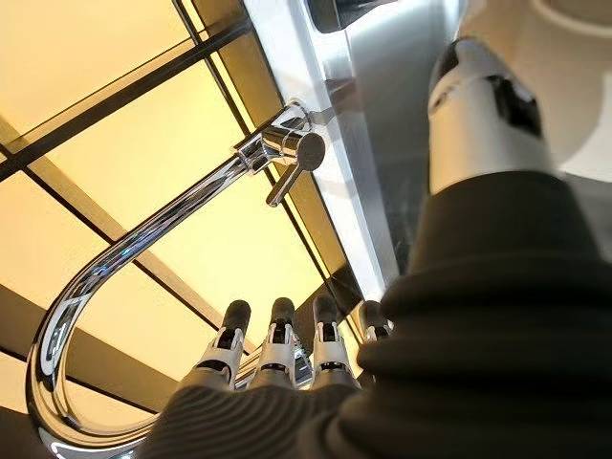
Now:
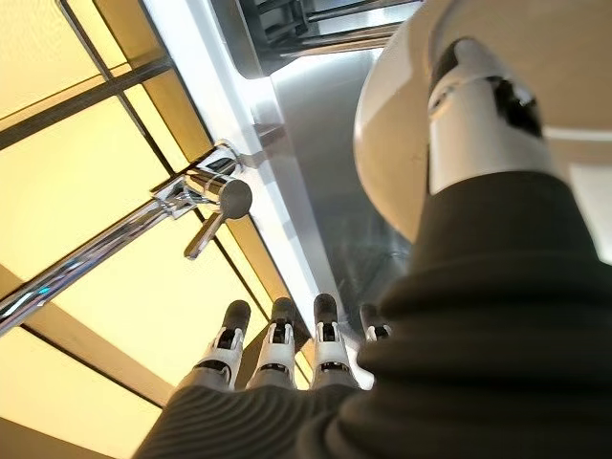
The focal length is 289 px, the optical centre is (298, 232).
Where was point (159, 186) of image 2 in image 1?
[240, 143]
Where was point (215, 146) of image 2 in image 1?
[286, 106]
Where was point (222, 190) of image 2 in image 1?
[299, 144]
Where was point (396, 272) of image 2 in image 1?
hidden
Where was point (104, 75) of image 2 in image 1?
[194, 38]
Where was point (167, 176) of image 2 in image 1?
[244, 136]
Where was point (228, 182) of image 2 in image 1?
[303, 136]
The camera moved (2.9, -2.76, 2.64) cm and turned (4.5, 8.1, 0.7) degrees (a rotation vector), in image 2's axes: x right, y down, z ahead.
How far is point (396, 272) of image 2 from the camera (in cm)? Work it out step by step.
In image 1: hidden, so can't triangulate
Depth: about 57.0 cm
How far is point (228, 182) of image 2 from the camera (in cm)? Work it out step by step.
In image 1: (303, 136)
Lens distortion: small
Corrected for the turn = (303, 136) rotated by (-4.5, -8.1, -0.7) degrees = (261, 160)
Disparity in x = 261 - 228 = 33 px
Pixels from centre = 261 - 298 = -37 px
Depth = (focal length * move right - pixels from centre * move ahead) / disparity = (289 * 2.9 - (-37) * 2.64) / 33 = (838.1 - (-97.68)) / 33 = 935.78 / 33 = 28.4 cm
